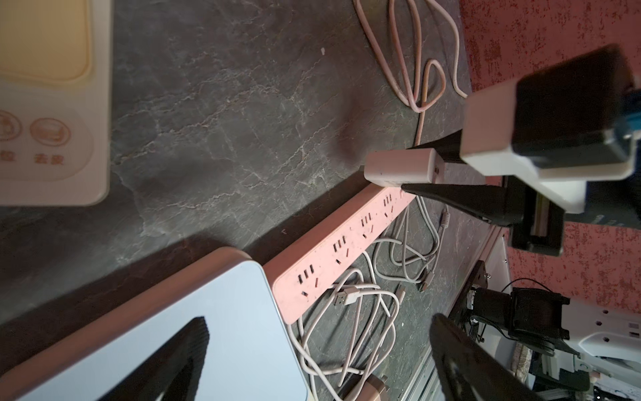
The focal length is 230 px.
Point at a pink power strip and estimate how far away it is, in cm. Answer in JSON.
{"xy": [308, 266], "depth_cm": 18.7}
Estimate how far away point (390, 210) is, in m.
0.26
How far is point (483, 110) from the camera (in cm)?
9.7
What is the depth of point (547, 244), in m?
0.14
